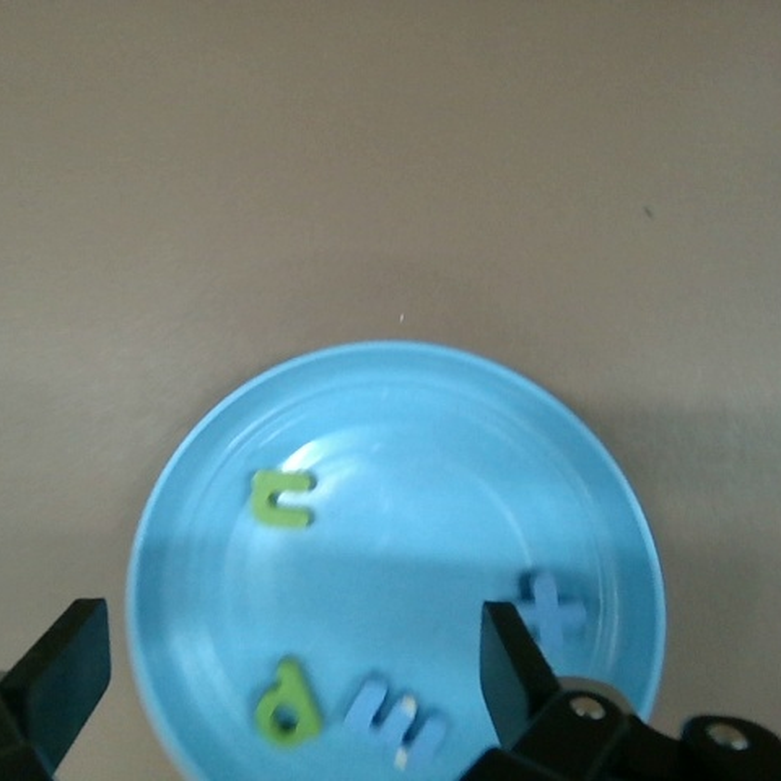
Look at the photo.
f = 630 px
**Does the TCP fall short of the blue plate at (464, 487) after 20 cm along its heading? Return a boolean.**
False

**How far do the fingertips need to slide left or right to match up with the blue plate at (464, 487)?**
About 6.3 cm to the right.

